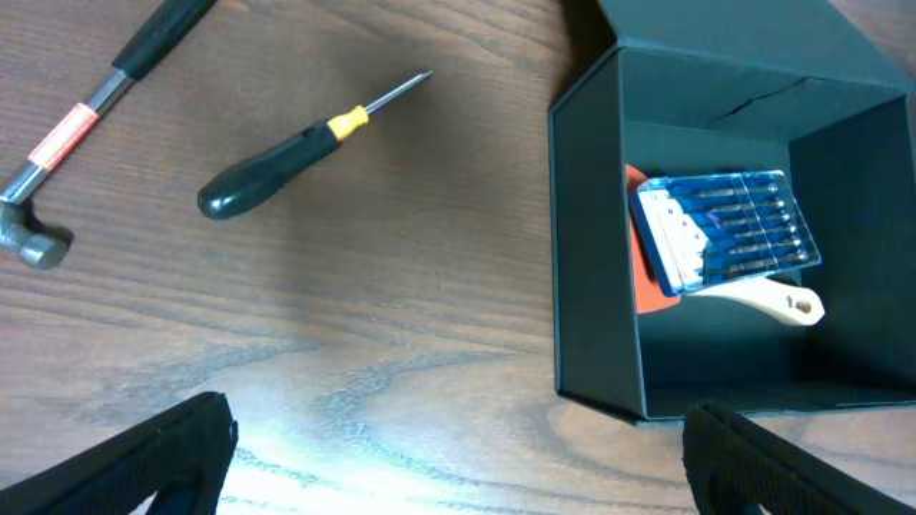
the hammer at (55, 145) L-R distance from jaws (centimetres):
left: 19.6
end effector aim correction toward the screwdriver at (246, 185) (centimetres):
left: 10.8, then up: 0.2
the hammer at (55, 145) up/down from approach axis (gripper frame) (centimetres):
up: 2.4
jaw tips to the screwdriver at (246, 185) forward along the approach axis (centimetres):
15.6
